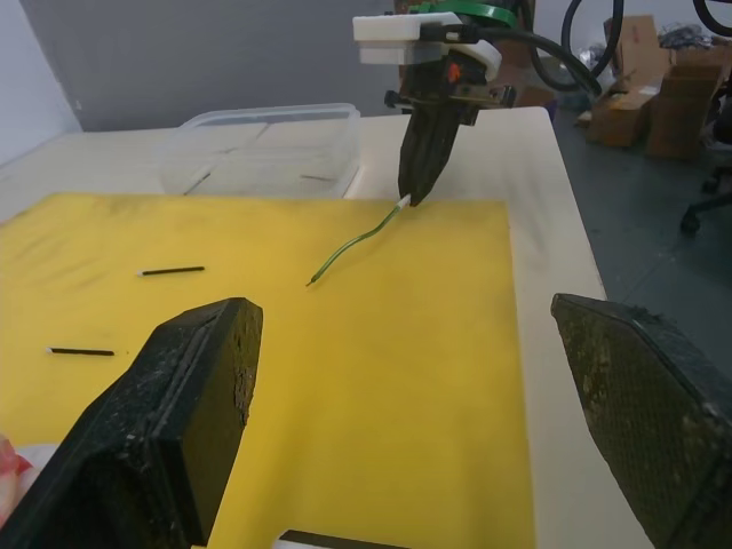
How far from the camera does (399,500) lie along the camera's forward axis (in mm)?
186

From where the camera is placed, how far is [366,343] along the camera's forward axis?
25.7 cm

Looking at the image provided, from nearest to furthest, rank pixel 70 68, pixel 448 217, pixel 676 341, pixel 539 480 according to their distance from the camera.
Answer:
1. pixel 676 341
2. pixel 539 480
3. pixel 448 217
4. pixel 70 68

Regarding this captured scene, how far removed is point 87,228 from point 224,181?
0.137 meters

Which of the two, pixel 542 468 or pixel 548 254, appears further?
pixel 548 254

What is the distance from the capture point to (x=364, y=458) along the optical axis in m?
0.201

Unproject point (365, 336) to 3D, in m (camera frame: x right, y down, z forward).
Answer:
(-0.001, 0.032, 0.262)

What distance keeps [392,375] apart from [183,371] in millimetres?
180

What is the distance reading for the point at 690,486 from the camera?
6.1cm

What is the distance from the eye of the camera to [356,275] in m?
0.309

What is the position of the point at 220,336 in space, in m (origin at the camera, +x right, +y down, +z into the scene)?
(-0.024, 0.009, 0.074)

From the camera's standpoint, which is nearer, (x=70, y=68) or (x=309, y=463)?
(x=309, y=463)

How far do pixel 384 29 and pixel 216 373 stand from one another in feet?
0.816

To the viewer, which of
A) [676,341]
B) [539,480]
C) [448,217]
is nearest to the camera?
[676,341]

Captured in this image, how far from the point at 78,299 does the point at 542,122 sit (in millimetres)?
503

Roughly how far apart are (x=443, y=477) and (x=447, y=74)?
0.771ft

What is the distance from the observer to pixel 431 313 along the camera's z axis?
10.70 inches

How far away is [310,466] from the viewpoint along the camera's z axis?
0.659ft

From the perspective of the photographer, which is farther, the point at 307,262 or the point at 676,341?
the point at 307,262

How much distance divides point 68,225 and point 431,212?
0.344 metres

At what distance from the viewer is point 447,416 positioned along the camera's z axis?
0.704 feet

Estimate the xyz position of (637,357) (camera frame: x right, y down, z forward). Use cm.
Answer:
(4.3, 1.2, 7.2)

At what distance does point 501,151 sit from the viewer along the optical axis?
47.5cm
